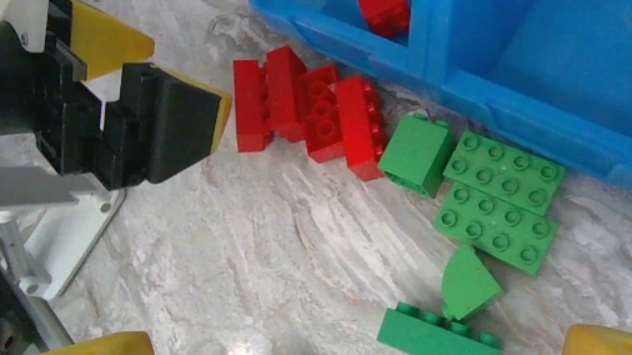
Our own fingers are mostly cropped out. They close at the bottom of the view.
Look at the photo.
Input: Is the gripper more to the left than the green bricks is?
Output: yes
Input: Along the gripper's forward direction, how far do the fingertips have left to the green bricks (cm)?
Output: 17.7 cm
